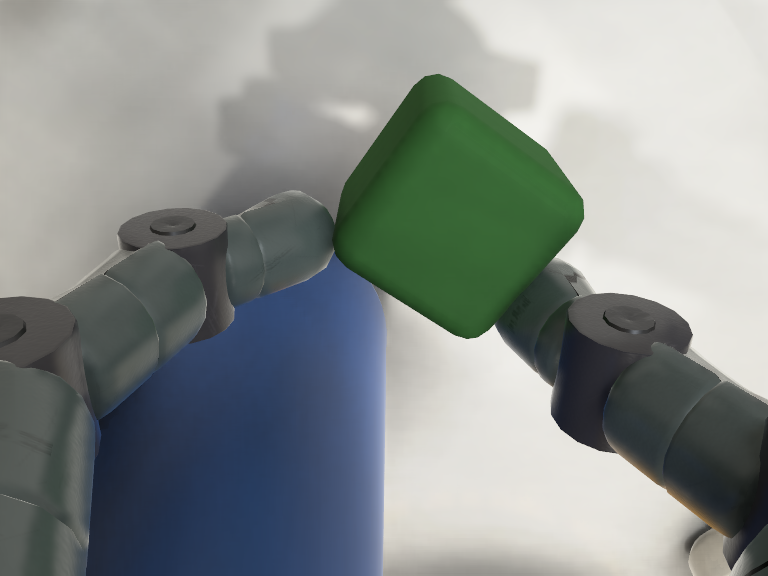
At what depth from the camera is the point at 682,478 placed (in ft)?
0.290

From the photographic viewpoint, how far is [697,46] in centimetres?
17.3

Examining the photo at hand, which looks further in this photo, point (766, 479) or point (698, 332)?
point (698, 332)

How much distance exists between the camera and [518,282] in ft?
0.376

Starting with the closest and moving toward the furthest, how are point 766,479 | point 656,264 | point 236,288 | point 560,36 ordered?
point 766,479 → point 236,288 → point 560,36 → point 656,264

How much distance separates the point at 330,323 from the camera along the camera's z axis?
16.2cm

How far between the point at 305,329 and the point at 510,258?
0.190 feet

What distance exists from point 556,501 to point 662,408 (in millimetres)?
170

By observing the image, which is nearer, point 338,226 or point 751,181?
point 338,226

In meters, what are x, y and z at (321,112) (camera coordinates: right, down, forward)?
(-0.017, -0.047, 0.182)

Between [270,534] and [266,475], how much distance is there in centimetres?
1.1

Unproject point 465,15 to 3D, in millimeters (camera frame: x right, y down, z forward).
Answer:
(20, -68, 170)

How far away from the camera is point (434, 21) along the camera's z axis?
171mm

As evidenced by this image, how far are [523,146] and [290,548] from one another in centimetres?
7.4

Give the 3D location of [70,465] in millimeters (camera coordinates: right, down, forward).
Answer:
(-29, 17, 64)

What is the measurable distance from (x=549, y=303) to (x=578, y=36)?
0.092 meters

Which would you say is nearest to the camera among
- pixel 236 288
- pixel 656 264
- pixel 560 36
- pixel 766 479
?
pixel 766 479

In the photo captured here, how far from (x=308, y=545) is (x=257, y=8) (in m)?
0.127

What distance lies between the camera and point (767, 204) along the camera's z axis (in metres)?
0.193

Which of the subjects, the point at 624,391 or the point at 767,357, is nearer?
the point at 624,391

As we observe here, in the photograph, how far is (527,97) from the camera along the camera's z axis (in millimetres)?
180

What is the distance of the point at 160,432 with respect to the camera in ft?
0.385

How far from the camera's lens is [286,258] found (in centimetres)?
11.2
